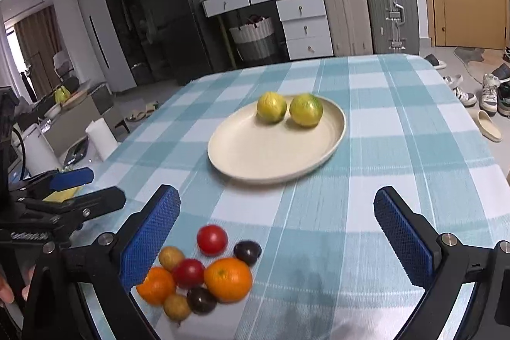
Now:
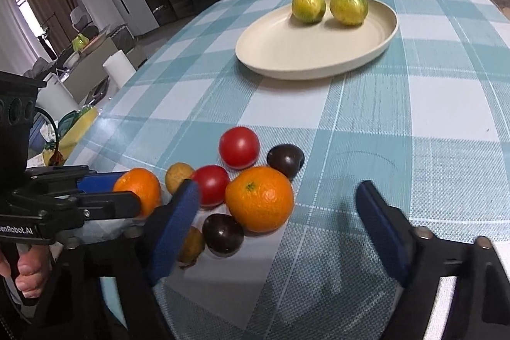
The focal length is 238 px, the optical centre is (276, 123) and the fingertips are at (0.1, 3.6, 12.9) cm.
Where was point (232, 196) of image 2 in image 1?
[208, 278]
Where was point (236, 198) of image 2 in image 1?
[211, 279]
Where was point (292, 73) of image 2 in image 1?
[253, 180]
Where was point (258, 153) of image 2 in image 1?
[227, 245]
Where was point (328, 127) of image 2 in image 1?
[280, 225]
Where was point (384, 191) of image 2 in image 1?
[320, 273]
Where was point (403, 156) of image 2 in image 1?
[337, 248]
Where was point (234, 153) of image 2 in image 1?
[208, 244]
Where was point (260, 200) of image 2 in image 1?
[228, 282]
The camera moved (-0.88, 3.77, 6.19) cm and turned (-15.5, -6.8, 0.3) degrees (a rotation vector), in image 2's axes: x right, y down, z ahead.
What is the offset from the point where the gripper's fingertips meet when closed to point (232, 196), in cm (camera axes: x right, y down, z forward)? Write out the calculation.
Same point in image 1: (208, 278)
Lens distortion: too large to triangulate
Depth by eye ≈ 13.6 cm
Right of the camera ≈ -2.7 cm
Down from the camera ≈ 4.3 cm
From the fingertips = (right, down, depth) − fingertips = (-2.7, 4.3, 13.6) − (0.1, 3.6, 12.9) = (-2.8, 0.7, 0.7) cm
Would the fingertips close on that exact spot? maybe
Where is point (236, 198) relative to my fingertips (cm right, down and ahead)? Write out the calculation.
Same point in image 1: (211, 279)
Lens distortion: too large to triangulate
Depth by eye ≈ 13.3 cm
Right of the camera ≈ -2.3 cm
Down from the camera ≈ 4.4 cm
From the fingertips = (right, down, depth) − fingertips = (-2.3, 4.4, 13.3) − (0.1, 3.6, 12.9) = (-2.4, 0.8, 0.4) cm
Would the fingertips close on that exact spot? maybe
